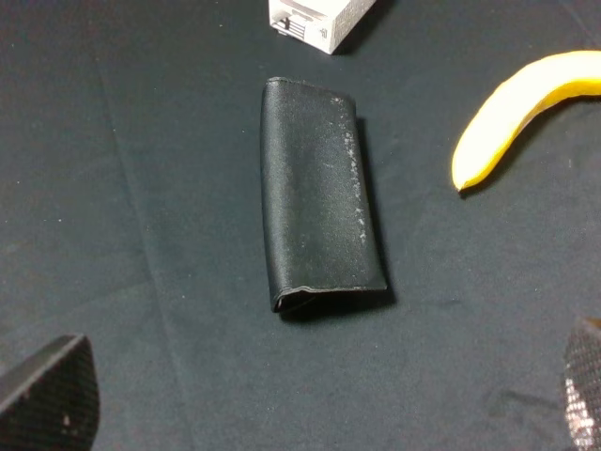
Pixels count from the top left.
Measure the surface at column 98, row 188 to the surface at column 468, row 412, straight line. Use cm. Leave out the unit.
29.7
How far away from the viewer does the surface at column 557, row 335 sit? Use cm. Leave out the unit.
36.6
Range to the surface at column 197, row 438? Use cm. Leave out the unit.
33.5
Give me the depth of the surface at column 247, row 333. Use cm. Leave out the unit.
36.7
